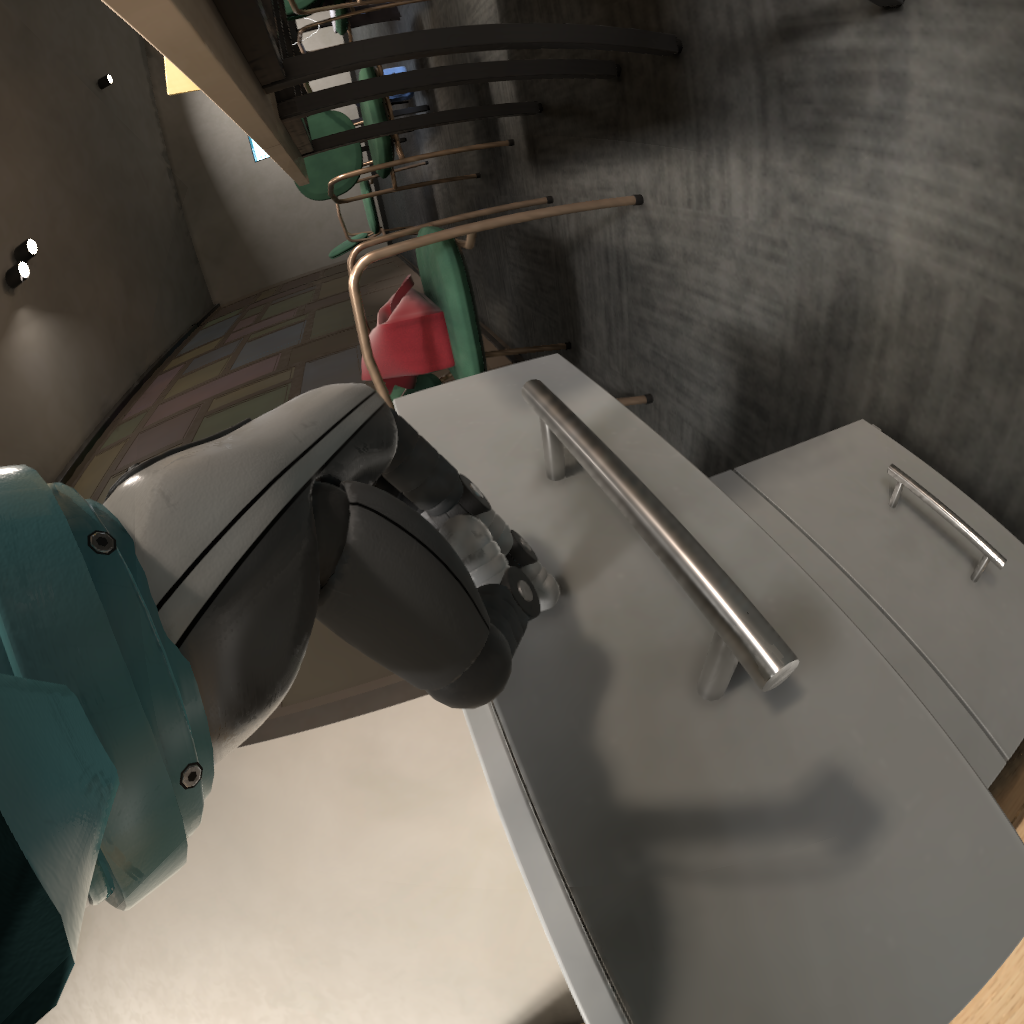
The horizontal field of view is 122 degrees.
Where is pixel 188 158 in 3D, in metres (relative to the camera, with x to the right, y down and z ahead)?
(-4.723, -5.162, 4.508)

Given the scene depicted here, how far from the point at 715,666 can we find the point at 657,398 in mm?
1151

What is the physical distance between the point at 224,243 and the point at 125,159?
240.7 centimetres

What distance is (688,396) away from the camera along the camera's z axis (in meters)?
1.036

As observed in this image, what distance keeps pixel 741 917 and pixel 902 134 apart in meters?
0.730

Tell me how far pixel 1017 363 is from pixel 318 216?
25.656 ft

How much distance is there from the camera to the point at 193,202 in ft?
16.257

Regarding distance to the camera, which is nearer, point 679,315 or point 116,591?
point 116,591

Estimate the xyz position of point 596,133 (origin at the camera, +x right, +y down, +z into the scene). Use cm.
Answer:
(20.7, -92.8, 90.9)

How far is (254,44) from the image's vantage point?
0.957 ft

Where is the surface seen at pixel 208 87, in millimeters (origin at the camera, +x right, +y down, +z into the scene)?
(-282, -395, 255)

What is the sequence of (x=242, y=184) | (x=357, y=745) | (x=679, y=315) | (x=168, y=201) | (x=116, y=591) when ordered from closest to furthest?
(x=116, y=591), (x=357, y=745), (x=679, y=315), (x=168, y=201), (x=242, y=184)

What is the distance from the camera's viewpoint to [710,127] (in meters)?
0.598

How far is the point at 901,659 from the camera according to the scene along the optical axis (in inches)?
11.30

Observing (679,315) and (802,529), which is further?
(679,315)

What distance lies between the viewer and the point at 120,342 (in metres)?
3.195

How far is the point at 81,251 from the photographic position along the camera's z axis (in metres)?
2.506

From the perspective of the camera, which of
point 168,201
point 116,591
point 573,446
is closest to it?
point 116,591

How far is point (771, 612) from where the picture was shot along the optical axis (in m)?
0.154

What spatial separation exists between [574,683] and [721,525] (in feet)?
0.312

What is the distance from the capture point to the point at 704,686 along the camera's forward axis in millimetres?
131

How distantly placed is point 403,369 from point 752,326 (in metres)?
0.786

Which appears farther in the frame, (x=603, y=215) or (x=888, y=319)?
(x=603, y=215)
